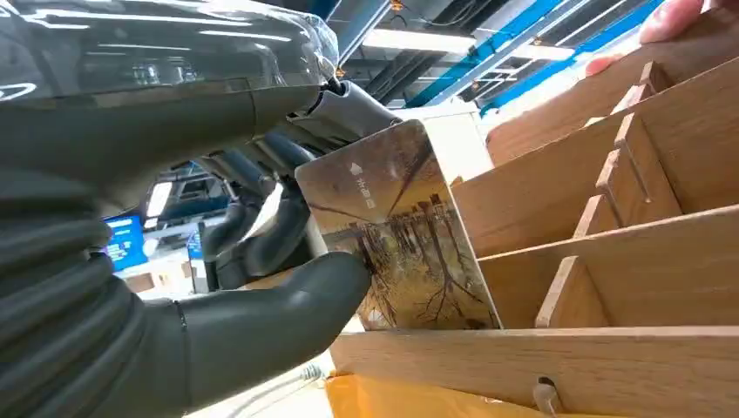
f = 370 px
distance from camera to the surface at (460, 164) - 52 cm
